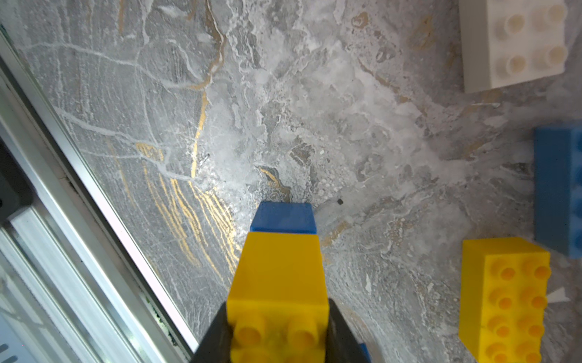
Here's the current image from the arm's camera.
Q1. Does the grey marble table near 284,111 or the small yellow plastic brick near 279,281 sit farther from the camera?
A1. The more distant is the grey marble table.

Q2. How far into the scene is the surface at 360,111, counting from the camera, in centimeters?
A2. 14.0 centimeters or so.

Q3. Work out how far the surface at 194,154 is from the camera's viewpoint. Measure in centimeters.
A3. Estimated at 14.5 centimeters.

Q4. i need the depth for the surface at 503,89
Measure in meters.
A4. Approximately 0.138 meters.

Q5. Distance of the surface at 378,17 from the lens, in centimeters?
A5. Somewhere near 13.0 centimeters.

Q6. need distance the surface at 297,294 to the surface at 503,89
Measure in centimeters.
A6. Somewhere around 15.0 centimeters.

